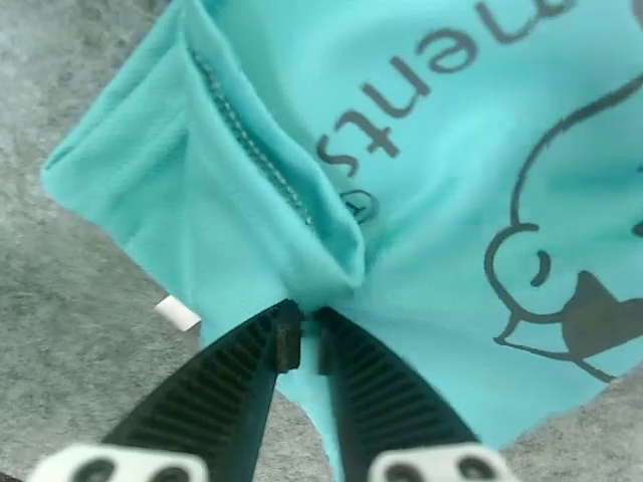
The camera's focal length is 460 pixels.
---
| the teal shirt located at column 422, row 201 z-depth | 5.6 in |
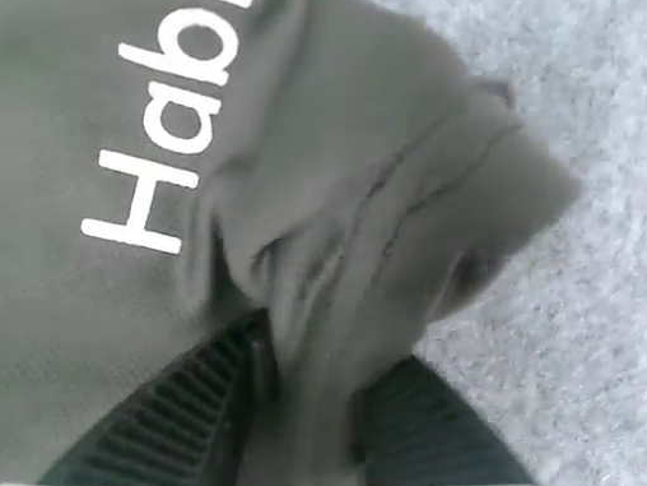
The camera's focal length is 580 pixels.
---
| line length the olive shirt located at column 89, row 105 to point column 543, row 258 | 5.7 in |
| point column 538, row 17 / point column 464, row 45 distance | 1.0 in |
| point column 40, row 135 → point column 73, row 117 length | 0.3 in |
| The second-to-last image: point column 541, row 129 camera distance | 5.2 in |
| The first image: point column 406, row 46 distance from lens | 4.8 in |
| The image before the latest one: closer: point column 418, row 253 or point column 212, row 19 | point column 212, row 19 |
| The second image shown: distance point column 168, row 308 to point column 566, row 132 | 5.1 in |
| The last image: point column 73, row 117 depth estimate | 5.2 in |
